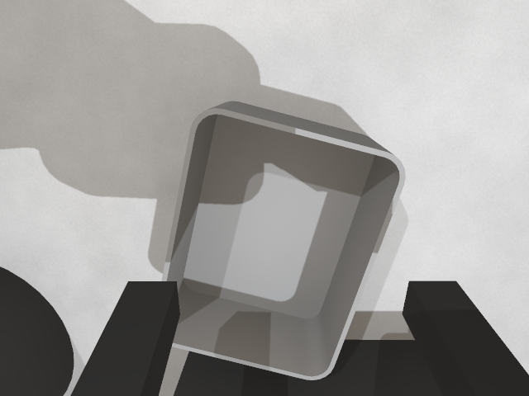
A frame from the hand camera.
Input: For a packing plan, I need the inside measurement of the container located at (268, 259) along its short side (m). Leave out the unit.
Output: 0.069
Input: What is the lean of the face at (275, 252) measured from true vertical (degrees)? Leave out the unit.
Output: 90
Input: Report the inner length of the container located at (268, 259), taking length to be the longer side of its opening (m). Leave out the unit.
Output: 0.091
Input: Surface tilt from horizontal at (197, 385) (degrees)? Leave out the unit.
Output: 90
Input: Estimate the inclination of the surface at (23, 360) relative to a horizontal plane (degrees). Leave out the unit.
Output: 90
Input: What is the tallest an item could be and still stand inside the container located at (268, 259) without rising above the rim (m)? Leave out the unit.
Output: 0.038
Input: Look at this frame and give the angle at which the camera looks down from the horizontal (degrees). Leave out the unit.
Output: 72
